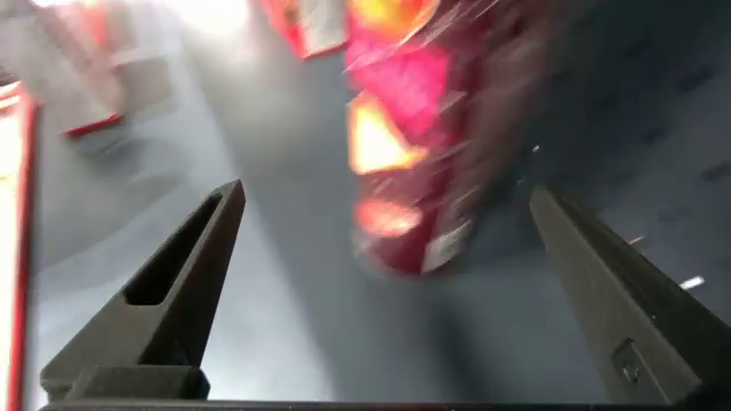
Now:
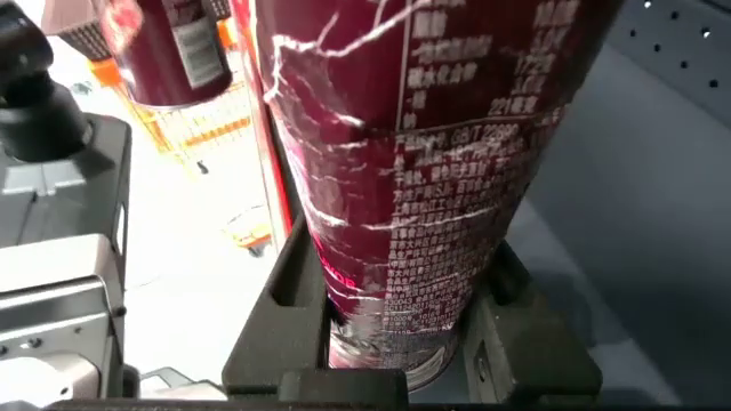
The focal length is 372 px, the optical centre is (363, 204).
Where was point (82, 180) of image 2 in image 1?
out of view
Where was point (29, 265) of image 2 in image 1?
out of view
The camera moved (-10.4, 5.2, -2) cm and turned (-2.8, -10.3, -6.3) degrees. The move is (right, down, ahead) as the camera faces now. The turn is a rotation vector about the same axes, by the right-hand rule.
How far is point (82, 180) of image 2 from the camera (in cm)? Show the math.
Match in image 1: out of view, so can't triangulate
Depth ≈ 42.9 cm
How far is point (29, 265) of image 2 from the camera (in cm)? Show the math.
Match in image 1: out of view, so can't triangulate
Depth ≈ 34.9 cm
